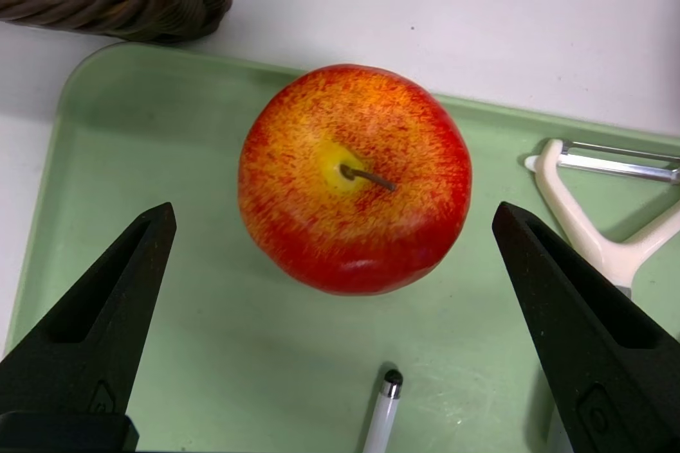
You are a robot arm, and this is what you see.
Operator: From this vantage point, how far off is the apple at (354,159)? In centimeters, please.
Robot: 13.2 centimeters
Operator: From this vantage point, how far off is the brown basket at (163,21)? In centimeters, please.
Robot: 16.2 centimeters
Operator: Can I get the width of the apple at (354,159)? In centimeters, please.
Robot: 7.6 centimeters
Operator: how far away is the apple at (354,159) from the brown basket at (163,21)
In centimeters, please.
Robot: 9.7 centimeters
